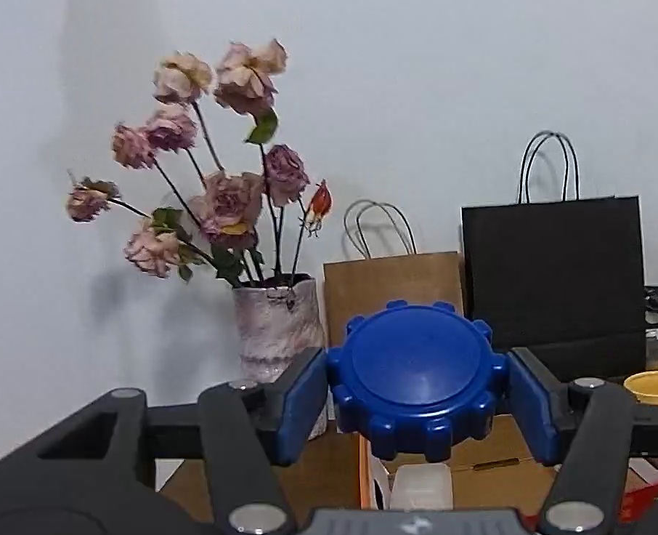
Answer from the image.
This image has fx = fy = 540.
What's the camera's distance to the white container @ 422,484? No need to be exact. It's roughly 22 in from the lens.
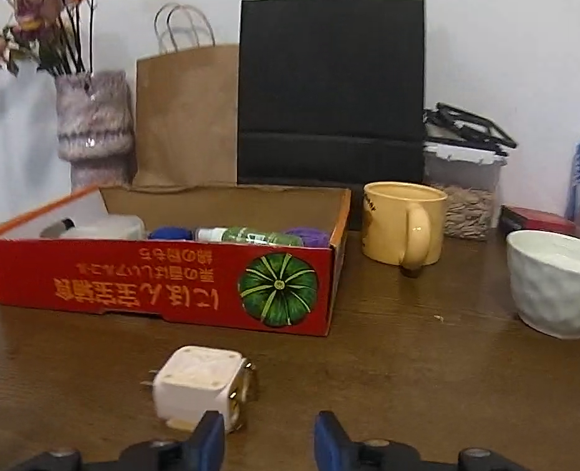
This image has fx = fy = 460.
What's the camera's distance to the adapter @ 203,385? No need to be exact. It's roughly 9 in from the lens.
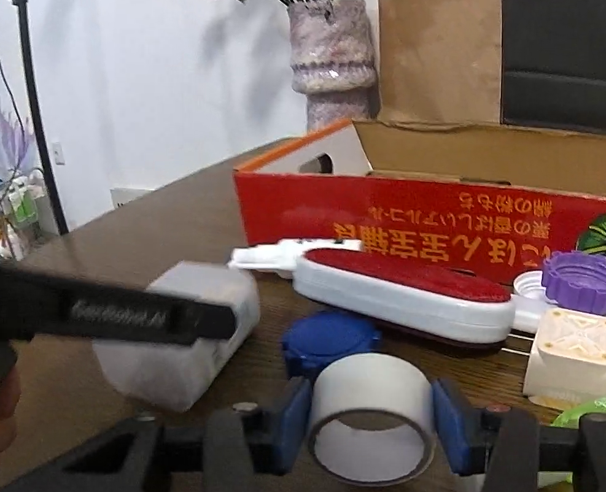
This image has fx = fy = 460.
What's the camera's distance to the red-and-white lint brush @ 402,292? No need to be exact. It's roughly 9 in from the lens.
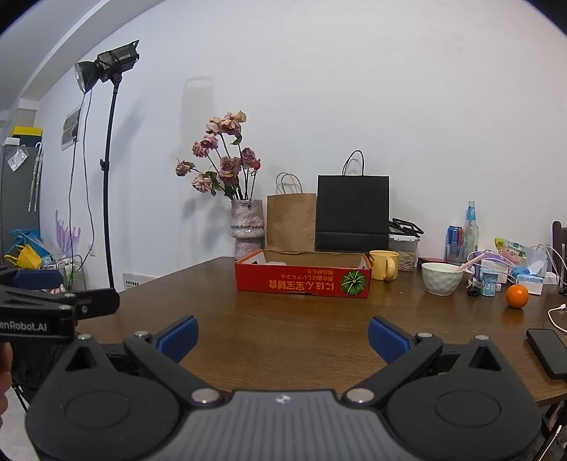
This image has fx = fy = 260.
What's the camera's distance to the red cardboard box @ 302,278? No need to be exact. It's roughly 24 in from the lens.
